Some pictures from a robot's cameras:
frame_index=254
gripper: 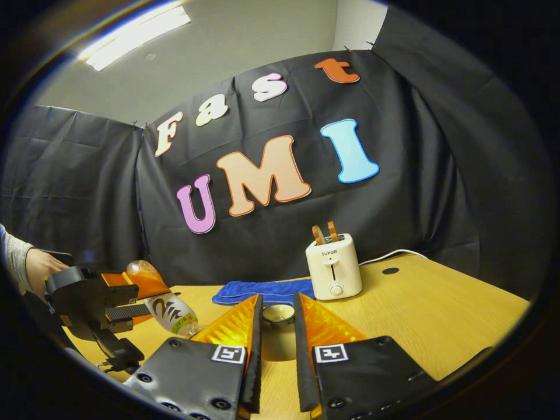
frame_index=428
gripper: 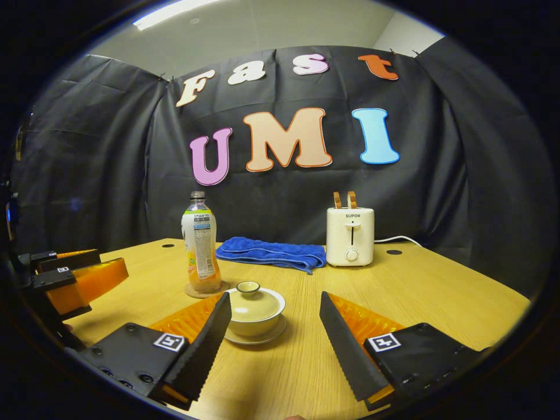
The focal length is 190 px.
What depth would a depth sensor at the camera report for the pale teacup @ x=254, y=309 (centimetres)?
about 18.2 centimetres
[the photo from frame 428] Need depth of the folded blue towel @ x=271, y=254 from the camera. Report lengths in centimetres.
about 50.6 centimetres
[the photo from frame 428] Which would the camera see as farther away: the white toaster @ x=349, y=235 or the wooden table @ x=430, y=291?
the white toaster
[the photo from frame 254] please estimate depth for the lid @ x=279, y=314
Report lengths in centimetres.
about 11.7 centimetres
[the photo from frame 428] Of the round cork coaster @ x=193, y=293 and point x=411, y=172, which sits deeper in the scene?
point x=411, y=172
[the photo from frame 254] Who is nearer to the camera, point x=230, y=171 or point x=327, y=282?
point x=327, y=282
